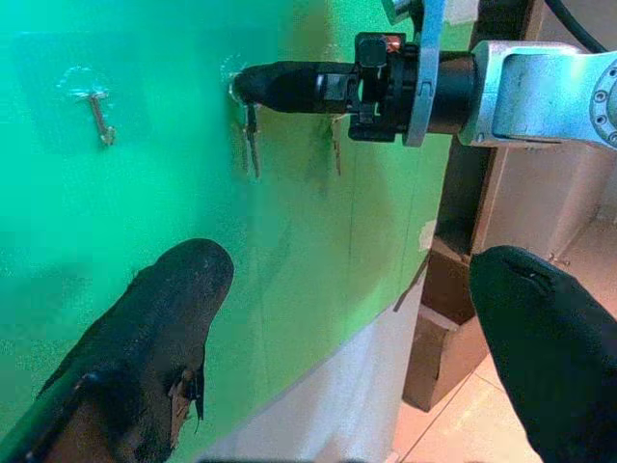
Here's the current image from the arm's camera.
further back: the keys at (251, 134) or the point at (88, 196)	the keys at (251, 134)
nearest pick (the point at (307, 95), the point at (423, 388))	the point at (307, 95)
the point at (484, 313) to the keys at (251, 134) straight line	20 cm
